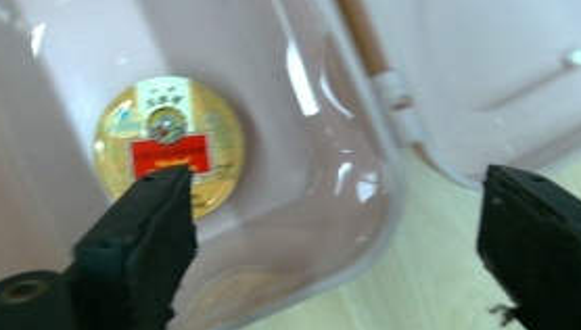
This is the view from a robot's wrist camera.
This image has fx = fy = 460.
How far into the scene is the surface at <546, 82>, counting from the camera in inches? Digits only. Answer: 6.0
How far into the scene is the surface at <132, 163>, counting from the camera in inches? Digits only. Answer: 8.3
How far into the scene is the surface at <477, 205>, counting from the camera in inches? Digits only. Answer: 10.0
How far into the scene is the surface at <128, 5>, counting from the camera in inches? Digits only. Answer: 9.2
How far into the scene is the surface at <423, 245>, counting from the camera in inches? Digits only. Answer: 9.9
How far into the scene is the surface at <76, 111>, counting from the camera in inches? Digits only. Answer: 9.2
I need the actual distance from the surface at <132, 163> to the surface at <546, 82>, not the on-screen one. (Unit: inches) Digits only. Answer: 6.8
